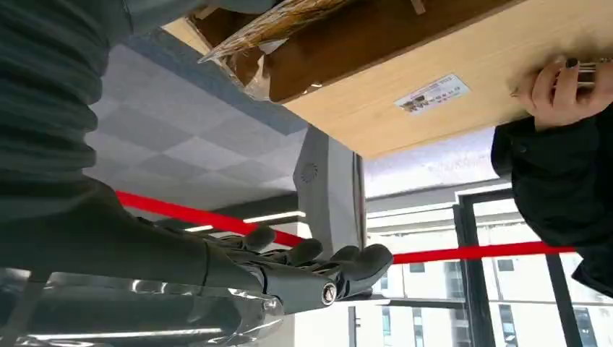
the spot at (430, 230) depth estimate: 12 ft
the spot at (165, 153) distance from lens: 8 ft
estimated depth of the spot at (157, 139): 8 ft
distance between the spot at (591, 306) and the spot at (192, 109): 12 ft
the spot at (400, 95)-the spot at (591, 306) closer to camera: The spot at (400, 95)
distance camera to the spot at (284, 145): 8 ft
